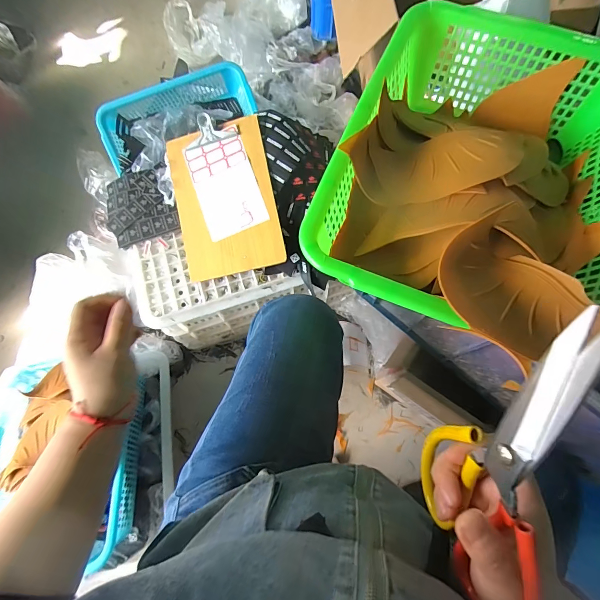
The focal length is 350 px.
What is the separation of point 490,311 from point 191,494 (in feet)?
1.24

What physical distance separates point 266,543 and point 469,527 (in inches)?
5.10

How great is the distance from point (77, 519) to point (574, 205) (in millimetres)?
601

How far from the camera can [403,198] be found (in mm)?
385

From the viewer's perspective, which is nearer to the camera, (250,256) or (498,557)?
(498,557)

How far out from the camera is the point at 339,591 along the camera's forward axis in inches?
7.93

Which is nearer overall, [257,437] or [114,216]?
[257,437]

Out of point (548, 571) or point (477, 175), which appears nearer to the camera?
point (548, 571)

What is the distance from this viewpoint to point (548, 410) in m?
0.17

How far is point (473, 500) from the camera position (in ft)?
0.82

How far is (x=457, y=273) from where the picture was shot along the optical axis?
0.29 m

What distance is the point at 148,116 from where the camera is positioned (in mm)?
916

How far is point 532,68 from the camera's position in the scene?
42.4cm

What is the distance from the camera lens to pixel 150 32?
1.27 meters

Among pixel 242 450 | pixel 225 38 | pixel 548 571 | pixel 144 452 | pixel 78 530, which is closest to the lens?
pixel 548 571

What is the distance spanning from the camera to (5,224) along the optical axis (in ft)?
3.23

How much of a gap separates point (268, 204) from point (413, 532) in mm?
547

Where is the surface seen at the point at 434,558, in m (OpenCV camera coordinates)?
(0.109, 0.208, 0.280)

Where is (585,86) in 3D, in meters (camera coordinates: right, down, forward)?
(0.343, -0.256, 0.417)

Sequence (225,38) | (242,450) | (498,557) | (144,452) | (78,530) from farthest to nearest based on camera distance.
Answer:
(225,38) > (144,452) > (242,450) > (78,530) > (498,557)

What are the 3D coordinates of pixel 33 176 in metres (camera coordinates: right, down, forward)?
(-0.788, -0.364, 1.027)

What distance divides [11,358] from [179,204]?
0.71 meters

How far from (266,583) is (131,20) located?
68.35 inches
